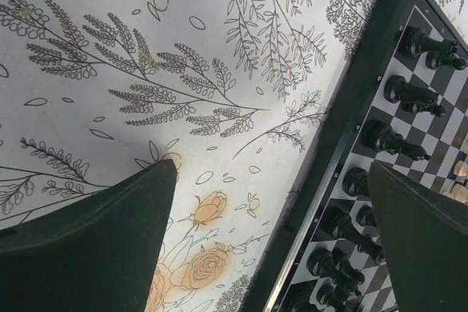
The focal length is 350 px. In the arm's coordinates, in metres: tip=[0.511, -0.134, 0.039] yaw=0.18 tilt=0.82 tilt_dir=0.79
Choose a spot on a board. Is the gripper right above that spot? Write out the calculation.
Board: at (406, 11)
Where the gripper would land: (231, 141)
Offset right in the picture ≈ 0.112 m
Offset up in the picture ≈ 0.055 m
Picture right, in the arm's axes = (cos(yaw), sin(yaw)) = (cos(0.18), sin(0.18)) = (0.984, 0.179)
Picture up, in the arm's axes = (-sin(yaw), cos(yaw)) = (-0.179, 0.984)
Move = offset right × picture right + offset up × picture up = 0.112 × (0.984, 0.179) + 0.055 × (-0.179, 0.984) = (0.100, 0.074) m
Goal = tip + move = (0.511, -0.134) + (0.100, 0.074) = (0.611, -0.060) m
Length of the move = √(0.100² + 0.074²) = 0.124 m
Lined up (within 0.02 m)? 0.124 ≥ 0.02, so no
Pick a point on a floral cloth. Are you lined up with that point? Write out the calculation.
Floral cloth: at (146, 44)
Where the gripper would land: (231, 141)
Offset right in the picture ≈ -0.034 m
Offset up in the picture ≈ 0.053 m
Picture right, in the arm's axes = (cos(yaw), sin(yaw)) = (cos(0.18), sin(0.18)) = (0.984, 0.179)
Picture up, in the arm's axes = (-sin(yaw), cos(yaw)) = (-0.179, 0.984)
Move = offset right × picture right + offset up × picture up = -0.034 × (0.984, 0.179) + 0.053 × (-0.179, 0.984) = (-0.043, 0.046) m
Goal = tip + move = (0.511, -0.134) + (-0.043, 0.046) = (0.468, -0.088) m
Length of the move = √((-0.043)² + 0.046²) = 0.063 m
Lined up (within 0.02 m)? 0.063 ≥ 0.02, so no
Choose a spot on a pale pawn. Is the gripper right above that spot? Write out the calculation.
Pale pawn: at (465, 170)
Where the gripper would land: (231, 141)
Offset right in the picture ≈ 0.261 m
Offset up in the picture ≈ -0.112 m
Picture right, in the arm's axes = (cos(yaw), sin(yaw)) = (cos(0.18), sin(0.18)) = (0.984, 0.179)
Picture up, in the arm's axes = (-sin(yaw), cos(yaw)) = (-0.179, 0.984)
Move = offset right × picture right + offset up × picture up = 0.261 × (0.984, 0.179) + (-0.112) × (-0.179, 0.984) = (0.277, -0.063) m
Goal = tip + move = (0.511, -0.134) + (0.277, -0.063) = (0.788, -0.197) m
Length of the move = √(0.277² + (-0.063)²) = 0.284 m
Lined up (within 0.02 m)? 0.284 ≥ 0.02, so no
